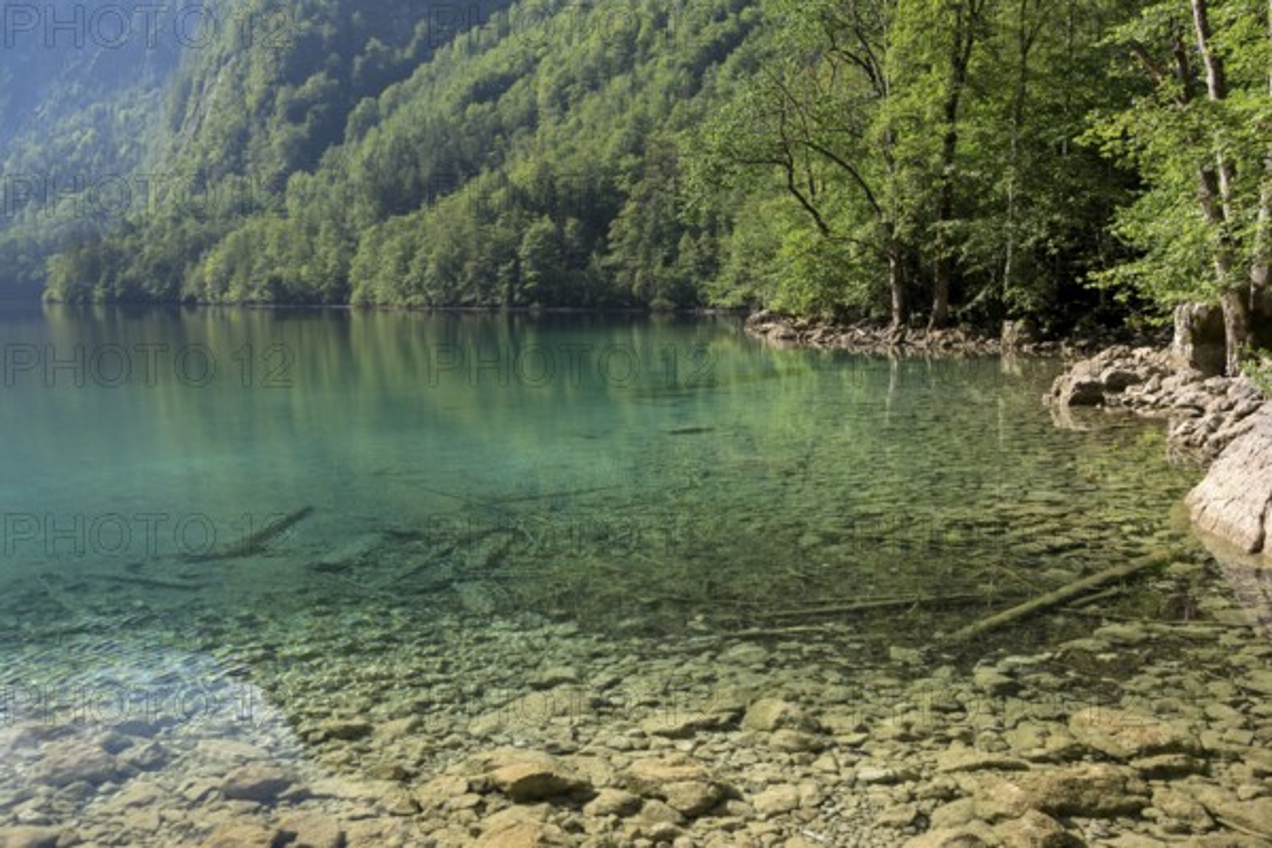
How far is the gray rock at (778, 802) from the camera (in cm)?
543.0
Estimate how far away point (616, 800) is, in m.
5.418
